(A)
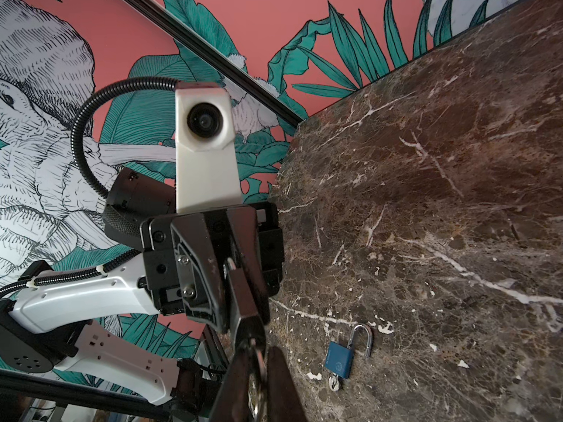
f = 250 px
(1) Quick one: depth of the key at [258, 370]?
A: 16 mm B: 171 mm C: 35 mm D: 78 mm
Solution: D
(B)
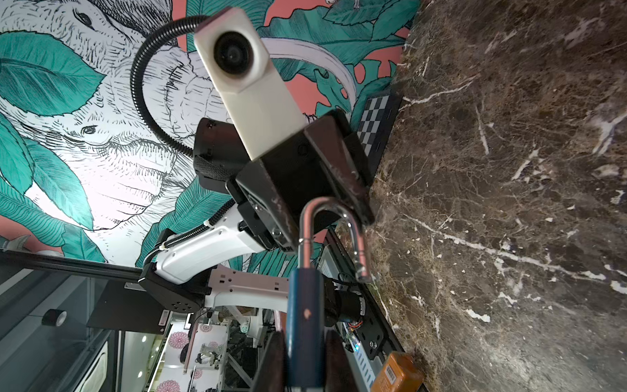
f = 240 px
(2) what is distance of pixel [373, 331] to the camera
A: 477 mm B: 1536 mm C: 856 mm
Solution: A
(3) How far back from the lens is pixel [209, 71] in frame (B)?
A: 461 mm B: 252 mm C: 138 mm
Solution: C
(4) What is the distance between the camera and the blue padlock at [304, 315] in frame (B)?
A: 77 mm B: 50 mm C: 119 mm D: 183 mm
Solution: A
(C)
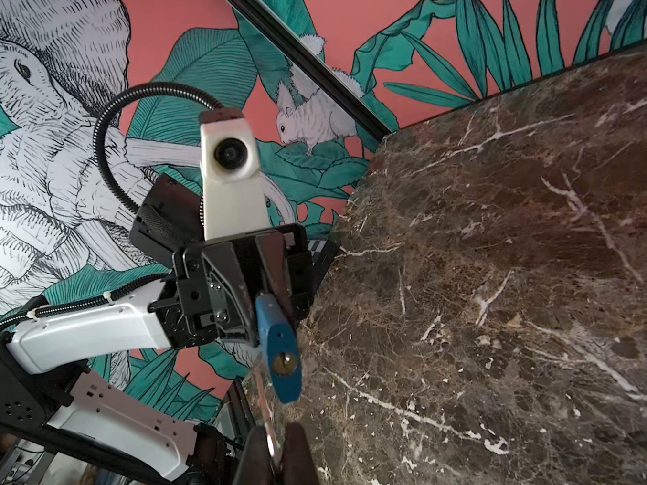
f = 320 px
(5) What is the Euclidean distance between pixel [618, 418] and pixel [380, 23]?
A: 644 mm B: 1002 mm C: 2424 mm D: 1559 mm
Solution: A
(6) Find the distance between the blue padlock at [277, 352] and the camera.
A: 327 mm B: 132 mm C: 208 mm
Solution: B
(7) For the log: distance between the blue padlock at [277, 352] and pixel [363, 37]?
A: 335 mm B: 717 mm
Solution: B
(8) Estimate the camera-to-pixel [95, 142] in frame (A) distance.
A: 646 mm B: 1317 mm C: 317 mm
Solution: A
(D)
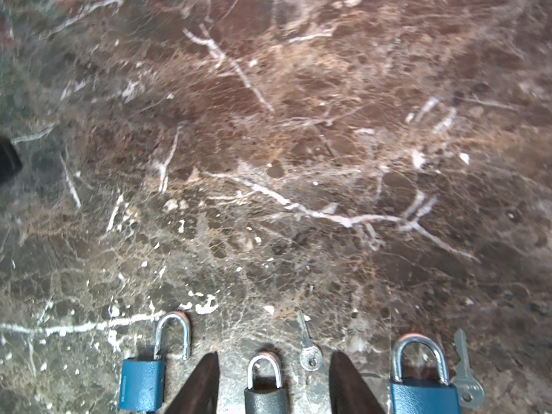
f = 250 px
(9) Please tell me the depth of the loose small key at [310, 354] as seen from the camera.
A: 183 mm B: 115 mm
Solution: A
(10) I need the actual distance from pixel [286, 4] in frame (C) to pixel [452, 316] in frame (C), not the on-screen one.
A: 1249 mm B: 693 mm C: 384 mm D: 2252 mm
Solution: B
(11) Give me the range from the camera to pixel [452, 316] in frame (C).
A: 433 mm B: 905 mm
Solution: A
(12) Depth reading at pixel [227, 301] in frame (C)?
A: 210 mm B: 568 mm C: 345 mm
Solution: A
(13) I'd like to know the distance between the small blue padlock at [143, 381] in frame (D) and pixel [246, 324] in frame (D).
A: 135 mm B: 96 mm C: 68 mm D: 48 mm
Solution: B
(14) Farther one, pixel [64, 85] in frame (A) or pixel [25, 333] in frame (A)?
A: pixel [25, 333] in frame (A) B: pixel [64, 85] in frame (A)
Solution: B
